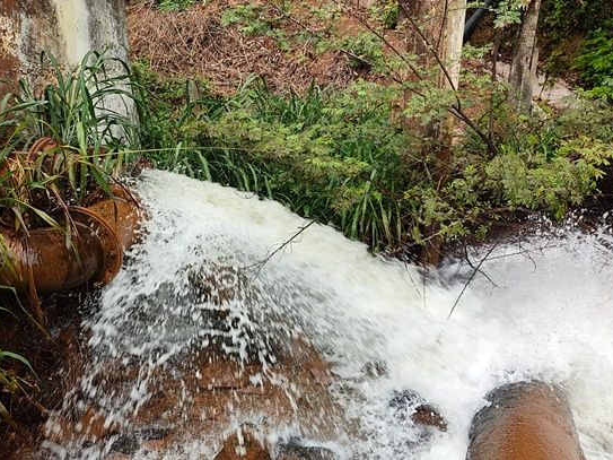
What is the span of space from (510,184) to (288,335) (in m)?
1.46

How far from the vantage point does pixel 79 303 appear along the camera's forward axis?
2897 mm

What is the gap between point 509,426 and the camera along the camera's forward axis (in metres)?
2.38

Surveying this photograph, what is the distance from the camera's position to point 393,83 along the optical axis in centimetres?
427

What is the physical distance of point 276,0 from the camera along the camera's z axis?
4.06 metres

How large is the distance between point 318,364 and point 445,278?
1.51 m

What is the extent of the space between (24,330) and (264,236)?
1458mm

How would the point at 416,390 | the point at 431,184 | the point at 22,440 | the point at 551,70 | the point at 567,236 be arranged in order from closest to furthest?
the point at 22,440, the point at 416,390, the point at 431,184, the point at 567,236, the point at 551,70

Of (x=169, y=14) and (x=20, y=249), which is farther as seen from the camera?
(x=169, y=14)

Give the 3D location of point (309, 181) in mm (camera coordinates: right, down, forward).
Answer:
(23, -326, 3743)

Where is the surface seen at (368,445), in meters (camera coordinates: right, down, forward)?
(0.29, 1.01, 2.62)

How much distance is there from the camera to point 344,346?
3.14 m

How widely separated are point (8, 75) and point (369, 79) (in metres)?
4.11

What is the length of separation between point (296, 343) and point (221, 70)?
17.1ft

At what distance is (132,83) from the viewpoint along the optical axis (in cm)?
390

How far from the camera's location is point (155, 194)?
3435mm

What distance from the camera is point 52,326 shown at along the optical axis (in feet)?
9.21

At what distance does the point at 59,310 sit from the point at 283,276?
125 centimetres

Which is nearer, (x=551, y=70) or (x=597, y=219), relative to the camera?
(x=597, y=219)

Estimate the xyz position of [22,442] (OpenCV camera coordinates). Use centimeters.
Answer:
(-124, 92, 241)

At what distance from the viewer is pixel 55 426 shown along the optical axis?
97.8 inches

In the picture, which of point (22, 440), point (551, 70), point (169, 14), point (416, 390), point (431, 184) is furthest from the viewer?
point (169, 14)

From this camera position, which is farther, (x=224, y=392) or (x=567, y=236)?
(x=567, y=236)
